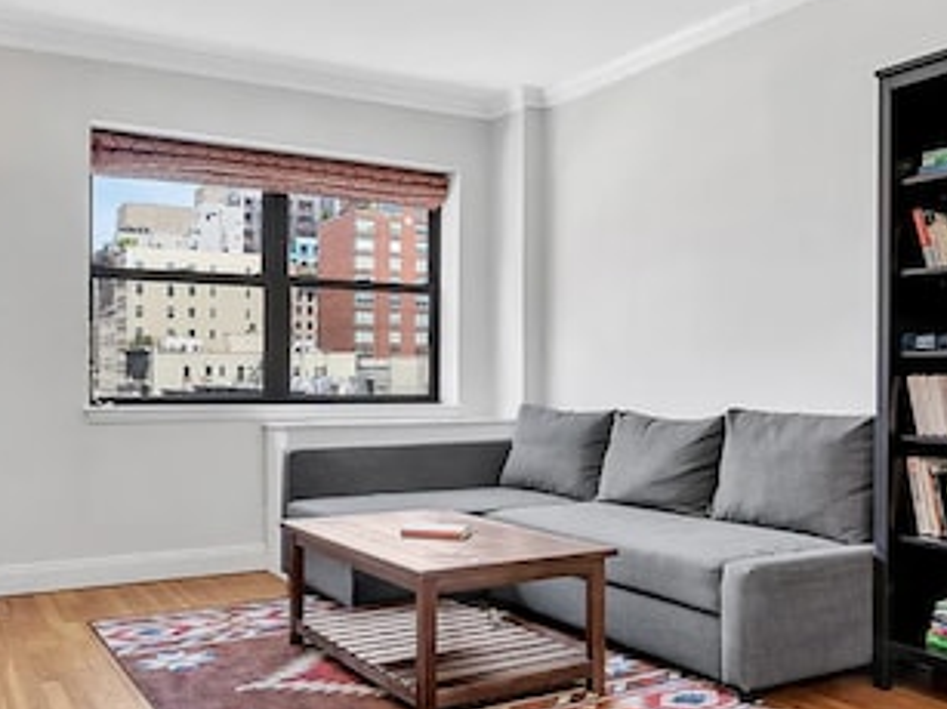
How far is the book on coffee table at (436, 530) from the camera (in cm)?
345.7
